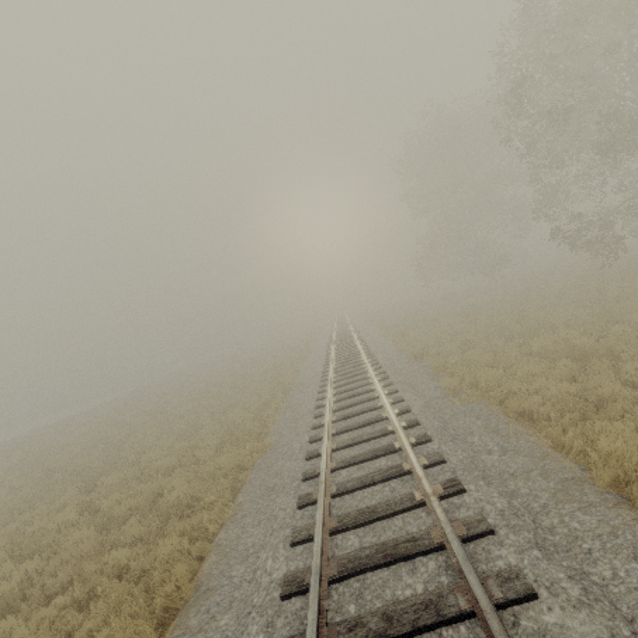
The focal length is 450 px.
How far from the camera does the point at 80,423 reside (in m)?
34.9

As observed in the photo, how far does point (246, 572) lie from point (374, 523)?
1.88 m

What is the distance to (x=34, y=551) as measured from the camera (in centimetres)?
1065

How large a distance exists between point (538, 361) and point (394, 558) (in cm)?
884

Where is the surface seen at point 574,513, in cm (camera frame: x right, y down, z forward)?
(294, 220, 543)

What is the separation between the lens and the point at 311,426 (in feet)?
40.3

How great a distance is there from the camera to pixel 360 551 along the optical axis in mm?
5729

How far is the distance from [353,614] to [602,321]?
13768mm

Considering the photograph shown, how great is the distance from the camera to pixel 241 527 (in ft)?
26.3

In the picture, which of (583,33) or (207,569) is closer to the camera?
(207,569)

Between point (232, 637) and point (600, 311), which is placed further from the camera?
point (600, 311)

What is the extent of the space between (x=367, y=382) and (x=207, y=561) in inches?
335

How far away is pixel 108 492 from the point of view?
43.5ft

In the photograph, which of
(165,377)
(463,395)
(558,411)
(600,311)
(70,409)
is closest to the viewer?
(558,411)

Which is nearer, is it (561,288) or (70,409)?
(561,288)

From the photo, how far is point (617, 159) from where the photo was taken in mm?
20556

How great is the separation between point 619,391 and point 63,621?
34.2 feet

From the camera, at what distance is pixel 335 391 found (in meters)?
15.4

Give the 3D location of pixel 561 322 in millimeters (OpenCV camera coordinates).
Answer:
(8763, 60, 16278)

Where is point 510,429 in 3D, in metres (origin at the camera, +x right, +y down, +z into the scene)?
(3.30, 1.85, 7.95)

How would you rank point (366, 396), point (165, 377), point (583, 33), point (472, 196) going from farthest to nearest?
1. point (165, 377)
2. point (472, 196)
3. point (583, 33)
4. point (366, 396)
